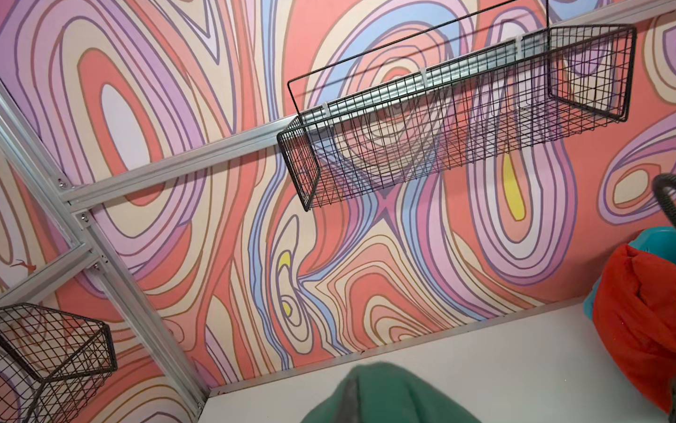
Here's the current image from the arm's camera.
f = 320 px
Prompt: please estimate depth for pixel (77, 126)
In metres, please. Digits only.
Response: 0.547

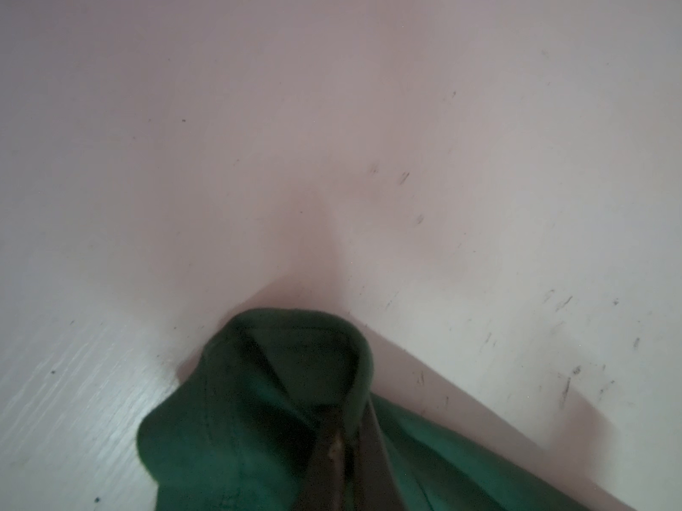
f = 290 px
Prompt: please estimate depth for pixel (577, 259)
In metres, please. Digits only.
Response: 0.146

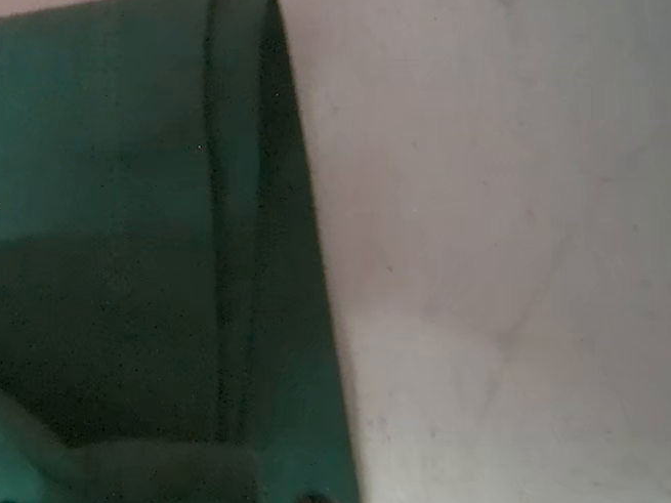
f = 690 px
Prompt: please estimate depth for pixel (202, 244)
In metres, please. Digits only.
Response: 0.136

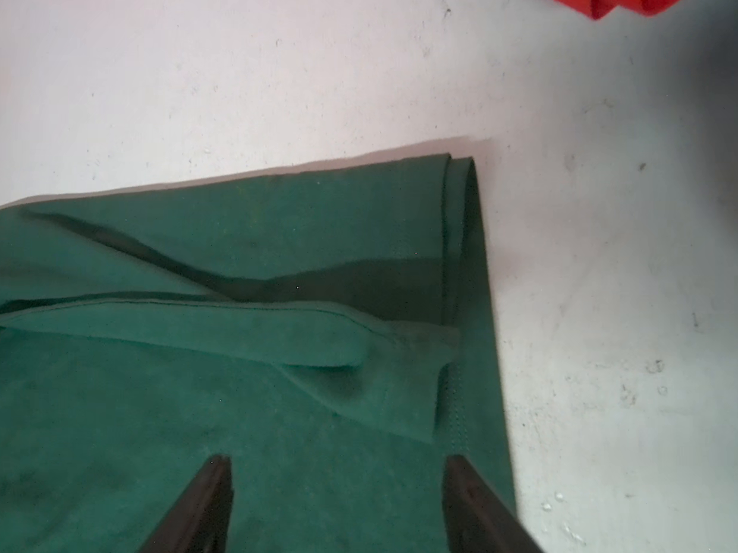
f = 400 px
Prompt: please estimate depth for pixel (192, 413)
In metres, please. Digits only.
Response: 0.224

